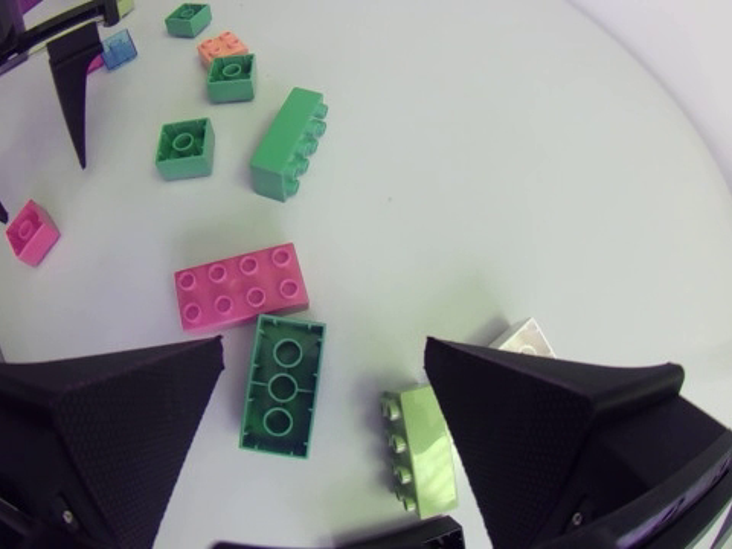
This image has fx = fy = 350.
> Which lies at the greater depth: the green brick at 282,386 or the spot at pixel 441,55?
spot at pixel 441,55
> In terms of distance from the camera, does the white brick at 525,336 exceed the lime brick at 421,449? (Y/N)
Y
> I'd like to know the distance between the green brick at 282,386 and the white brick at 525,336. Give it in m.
0.124
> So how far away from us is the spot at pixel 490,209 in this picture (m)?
0.214
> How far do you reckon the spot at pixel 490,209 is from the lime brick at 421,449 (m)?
0.151
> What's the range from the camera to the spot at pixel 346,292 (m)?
0.184
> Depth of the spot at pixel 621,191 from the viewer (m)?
0.249
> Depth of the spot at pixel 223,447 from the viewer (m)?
0.150
